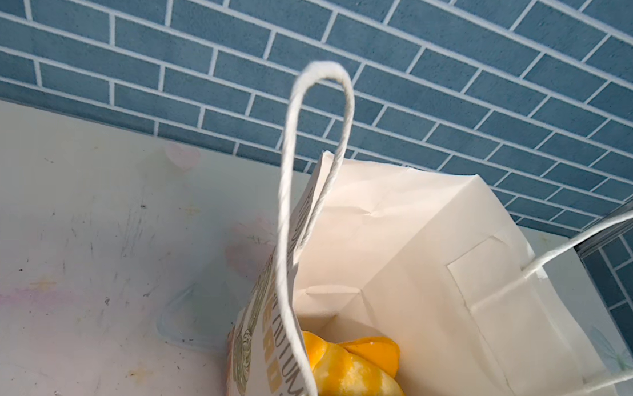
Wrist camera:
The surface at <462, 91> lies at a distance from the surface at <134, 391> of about 56.6 centimeters.
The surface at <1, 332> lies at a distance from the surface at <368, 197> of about 36.0 centimeters.
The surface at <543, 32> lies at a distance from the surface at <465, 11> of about 11.4 centimeters.
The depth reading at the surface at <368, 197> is 25.9 centimeters.
